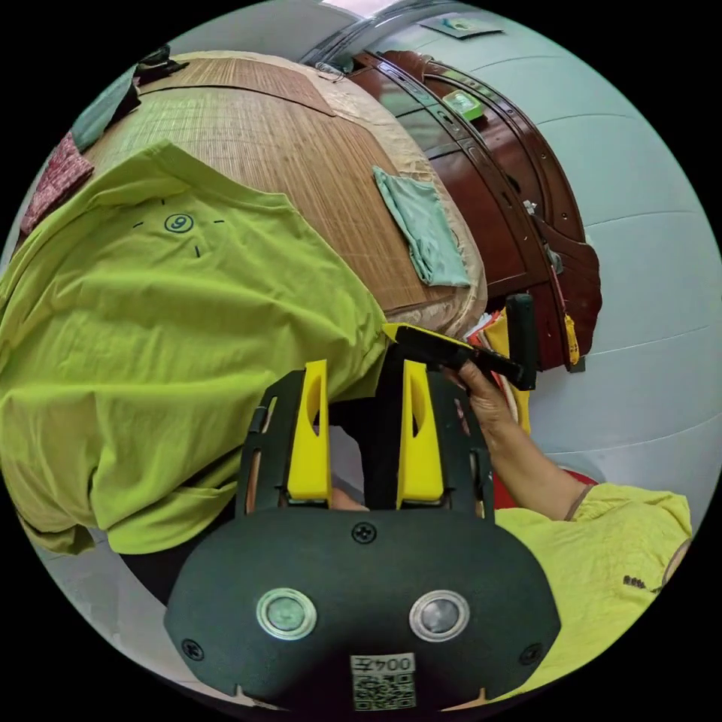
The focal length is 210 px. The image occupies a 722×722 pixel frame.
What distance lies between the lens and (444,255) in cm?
73.3

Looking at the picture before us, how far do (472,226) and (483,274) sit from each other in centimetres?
27.9

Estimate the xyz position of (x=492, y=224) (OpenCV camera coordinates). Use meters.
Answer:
(0.659, -0.739, 0.826)

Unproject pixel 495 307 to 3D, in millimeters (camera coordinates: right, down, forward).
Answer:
(704, -325, 989)

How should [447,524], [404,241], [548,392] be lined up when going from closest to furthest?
[447,524]
[404,241]
[548,392]

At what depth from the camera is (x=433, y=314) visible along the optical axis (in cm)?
62.1

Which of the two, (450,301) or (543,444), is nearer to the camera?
(450,301)

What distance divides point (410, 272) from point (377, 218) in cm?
18.4

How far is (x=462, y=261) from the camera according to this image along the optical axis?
825 mm

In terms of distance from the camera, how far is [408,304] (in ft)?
1.714

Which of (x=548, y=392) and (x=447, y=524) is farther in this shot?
(x=548, y=392)

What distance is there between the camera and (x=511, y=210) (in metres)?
0.761

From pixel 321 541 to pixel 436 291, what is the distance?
715 millimetres

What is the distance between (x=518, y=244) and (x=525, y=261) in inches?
3.82

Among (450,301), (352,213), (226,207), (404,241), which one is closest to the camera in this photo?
(226,207)

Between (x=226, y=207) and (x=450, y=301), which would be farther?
(x=450, y=301)

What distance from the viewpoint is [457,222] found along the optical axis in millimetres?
822

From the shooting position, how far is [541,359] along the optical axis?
95.4 centimetres

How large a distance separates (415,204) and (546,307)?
850mm

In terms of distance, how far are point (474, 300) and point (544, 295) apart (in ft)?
1.505

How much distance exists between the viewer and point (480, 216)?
32.87 inches

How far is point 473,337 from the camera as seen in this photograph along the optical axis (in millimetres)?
815

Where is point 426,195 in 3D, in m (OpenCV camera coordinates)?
(0.276, -0.786, 0.753)
